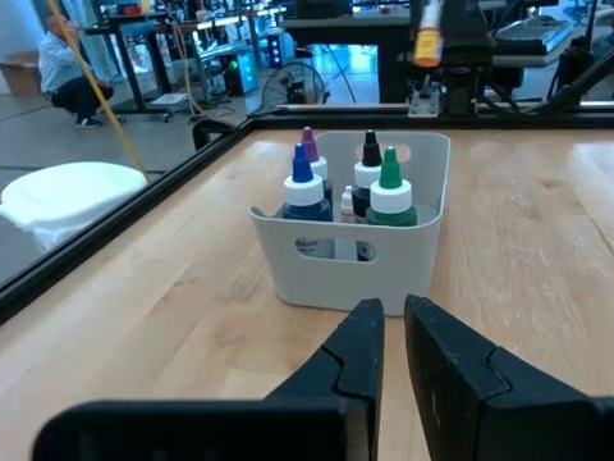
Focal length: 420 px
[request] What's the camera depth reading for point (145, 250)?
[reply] I'd say 43.9 cm.
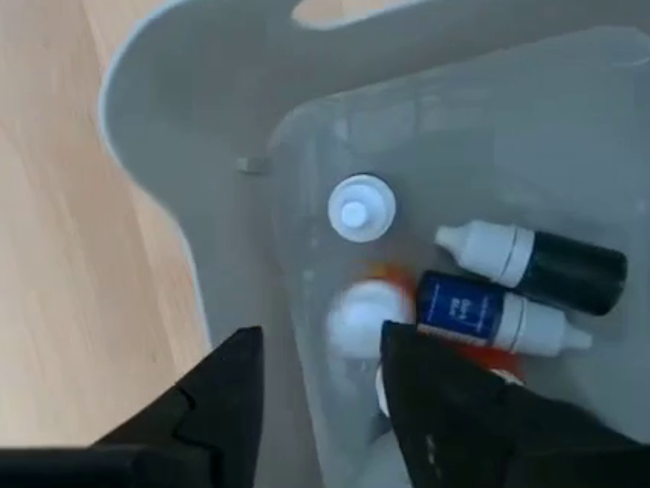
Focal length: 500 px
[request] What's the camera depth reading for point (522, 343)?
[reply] I'd say 14.2 cm.
